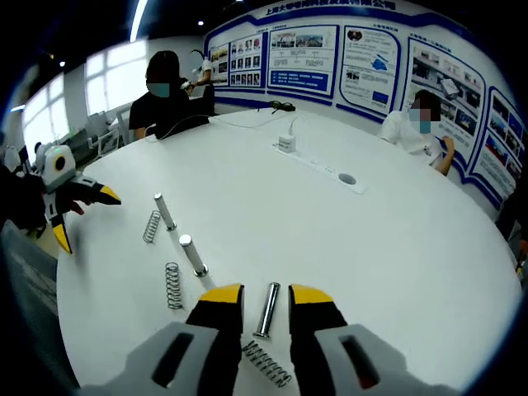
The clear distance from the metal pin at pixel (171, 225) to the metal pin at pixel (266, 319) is 146 mm.
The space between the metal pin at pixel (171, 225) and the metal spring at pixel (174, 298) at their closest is 54 mm.
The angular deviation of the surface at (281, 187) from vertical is 90 degrees.
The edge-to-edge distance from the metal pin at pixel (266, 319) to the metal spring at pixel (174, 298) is 76 mm.
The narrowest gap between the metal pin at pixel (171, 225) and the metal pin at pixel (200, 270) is 75 mm.
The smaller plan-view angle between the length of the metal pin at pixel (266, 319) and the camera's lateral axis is 76 degrees.
